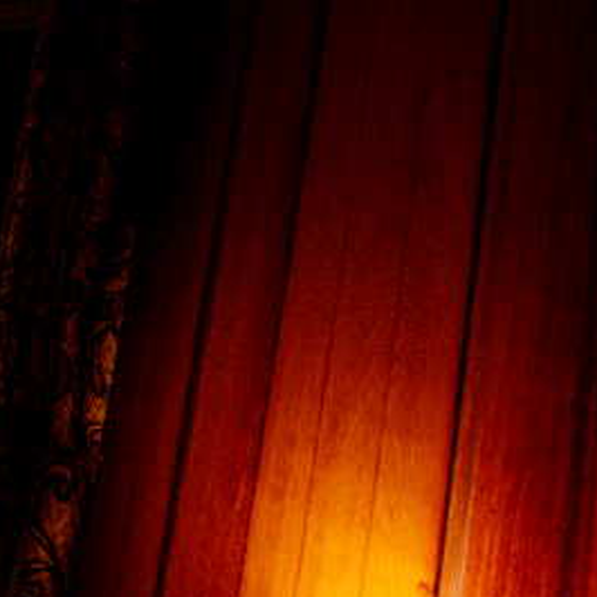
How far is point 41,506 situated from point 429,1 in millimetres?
1061

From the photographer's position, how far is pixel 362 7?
1.16m

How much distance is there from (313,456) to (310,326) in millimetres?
188

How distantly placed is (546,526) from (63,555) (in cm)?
76

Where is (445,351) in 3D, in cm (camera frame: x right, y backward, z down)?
(19, -107, 6)

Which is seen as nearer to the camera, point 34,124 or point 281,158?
point 281,158

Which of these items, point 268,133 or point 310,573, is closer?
point 310,573

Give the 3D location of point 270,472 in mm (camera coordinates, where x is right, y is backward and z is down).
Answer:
(-56, -1214, 256)

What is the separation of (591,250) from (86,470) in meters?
0.87

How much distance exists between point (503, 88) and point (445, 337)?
352 millimetres

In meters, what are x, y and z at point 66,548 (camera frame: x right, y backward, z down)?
(-0.40, -1.28, 0.41)

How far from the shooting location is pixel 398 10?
44.2 inches

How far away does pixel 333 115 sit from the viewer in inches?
46.4

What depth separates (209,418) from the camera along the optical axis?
129 centimetres

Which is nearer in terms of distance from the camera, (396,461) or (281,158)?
(396,461)

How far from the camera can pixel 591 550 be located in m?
0.97

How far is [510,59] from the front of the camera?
3.37 ft

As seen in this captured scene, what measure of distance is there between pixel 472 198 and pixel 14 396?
902 millimetres

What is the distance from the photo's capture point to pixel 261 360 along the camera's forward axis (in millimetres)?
1234

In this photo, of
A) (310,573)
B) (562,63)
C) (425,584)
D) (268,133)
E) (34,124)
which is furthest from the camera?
(34,124)

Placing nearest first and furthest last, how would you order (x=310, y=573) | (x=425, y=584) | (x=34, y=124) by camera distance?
(x=425, y=584)
(x=310, y=573)
(x=34, y=124)

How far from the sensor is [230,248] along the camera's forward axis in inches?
50.5

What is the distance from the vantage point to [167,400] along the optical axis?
134 centimetres
